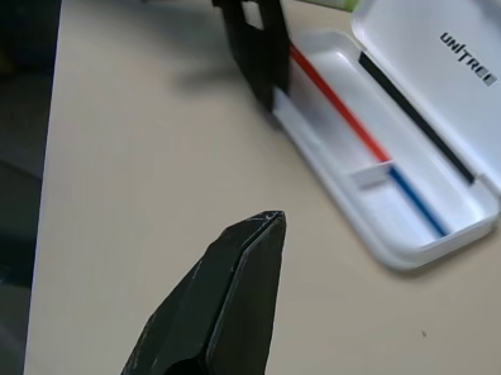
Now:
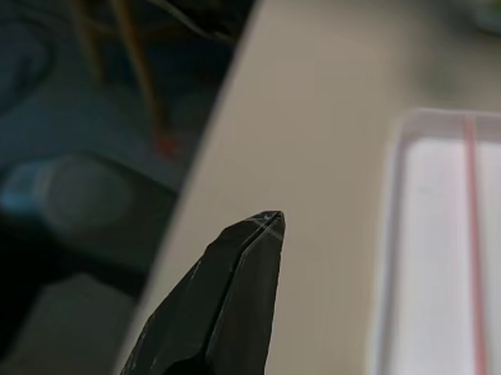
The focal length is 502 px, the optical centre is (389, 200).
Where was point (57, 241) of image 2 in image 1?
out of view
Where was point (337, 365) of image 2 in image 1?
[204, 196]
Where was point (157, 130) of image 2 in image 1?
out of view
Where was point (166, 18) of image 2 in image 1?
out of view
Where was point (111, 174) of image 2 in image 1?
out of view
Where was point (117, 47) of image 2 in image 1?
out of view
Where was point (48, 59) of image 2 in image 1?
out of view
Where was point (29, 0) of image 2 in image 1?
out of view
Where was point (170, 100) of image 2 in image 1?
out of view
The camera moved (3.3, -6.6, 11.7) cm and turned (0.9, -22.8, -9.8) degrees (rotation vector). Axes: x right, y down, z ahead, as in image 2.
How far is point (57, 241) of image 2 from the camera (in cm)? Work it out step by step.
Match in image 1: out of view, so can't triangulate
Estimated depth ≈ 34.4 cm
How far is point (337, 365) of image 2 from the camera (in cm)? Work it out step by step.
Match in image 1: (204, 196)
Lens distortion: small
Corrected for the turn = (204, 196) rotated by (-0.9, 22.8, 9.8) degrees = (413, 191)
Parallax in y = 191 - 365 = -174 px
Pixels from centre = 191 - 200 = -9 px
Depth = (focal length * move down - pixels from centre * move ahead) / parallax = (502 * (-6.6) - (-9) * 11.7) / (-174) = (-3313.2 - (-105.3)) / (-174) = -3207.9 / (-174) = 18.4 cm
